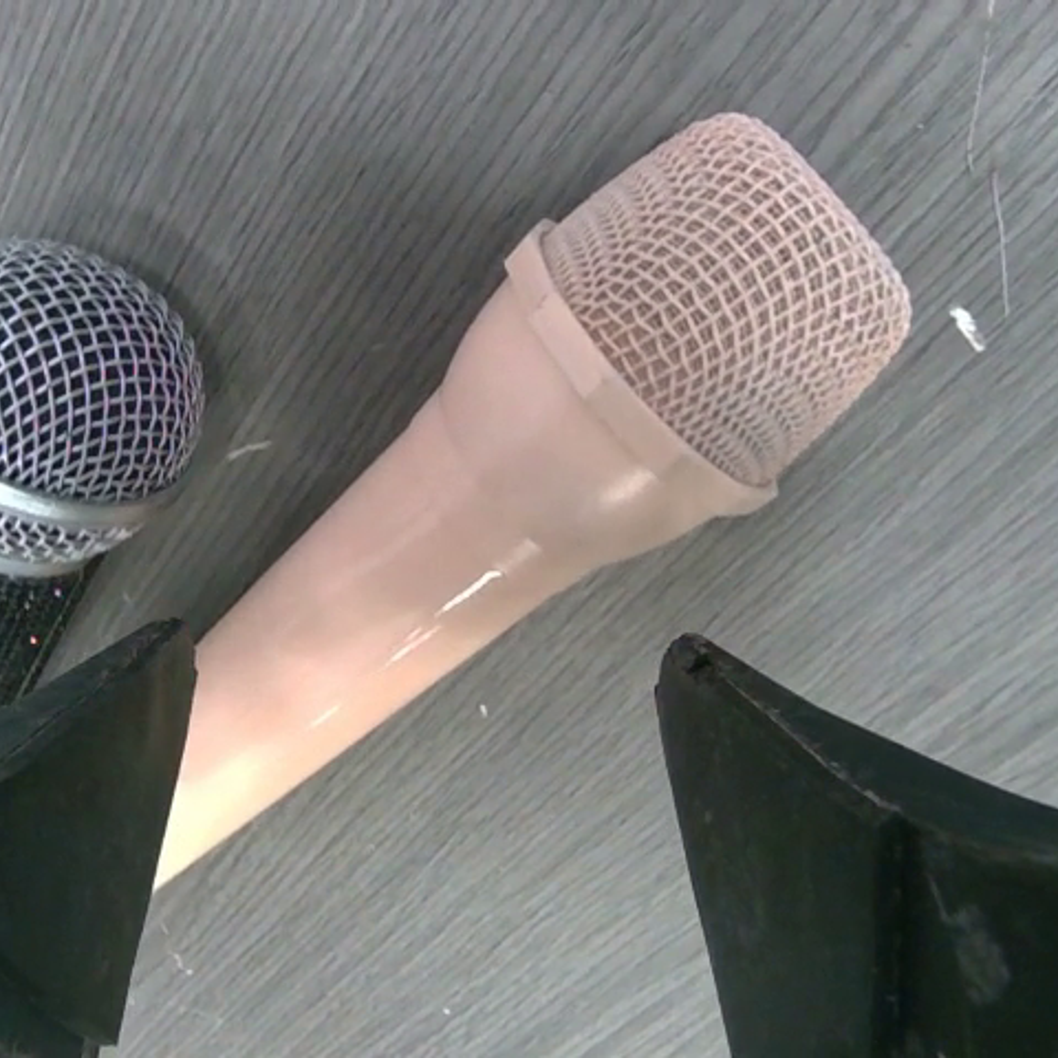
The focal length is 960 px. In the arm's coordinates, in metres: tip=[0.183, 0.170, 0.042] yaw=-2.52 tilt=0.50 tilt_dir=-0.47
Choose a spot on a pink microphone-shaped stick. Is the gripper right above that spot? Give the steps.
Pink microphone-shaped stick: pixel (691, 325)
Spot straight below the gripper: (423, 656)
Offset right in the image ≈ 0.035 m
Offset up in the image ≈ 0.055 m
Image right, in the arm's axes = (cos(yaw), sin(yaw)) = (cos(-2.52), sin(-2.52)) = (-0.813, -0.582)
Image up, in the arm's axes = (-sin(yaw), cos(yaw)) = (0.582, -0.813)
Move = offset right × image right + offset up × image up = 0.035 × (-0.813, -0.582) + 0.055 × (0.582, -0.813) = (0.004, -0.065) m
Goal = tip + move = (0.183, 0.170) + (0.004, -0.065) = (0.187, 0.105) m
Length of the move = √(0.004² + (-0.065)²) = 0.065 m
Lined up (within 0.02 m)? 0.065 ≥ 0.02, so no
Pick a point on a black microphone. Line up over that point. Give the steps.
Black microphone: pixel (36, 375)
Spot straight below the gripper: (423, 656)
Offset right in the image ≈ -0.055 m
Offset up in the image ≈ 0.043 m
Image right, in the arm's axes = (cos(yaw), sin(yaw)) = (cos(-2.52), sin(-2.52)) = (-0.813, -0.582)
Image up, in the arm's axes = (-sin(yaw), cos(yaw)) = (0.582, -0.813)
Move = offset right × image right + offset up × image up = -0.055 × (-0.813, -0.582) + 0.043 × (0.582, -0.813) = (0.070, -0.003) m
Goal = tip + move = (0.183, 0.170) + (0.070, -0.003) = (0.253, 0.167) m
Length of the move = √(0.070² + (-0.003)²) = 0.070 m
Lined up to begin with (within 0.02 m)? 0.070 ≥ 0.02, so no
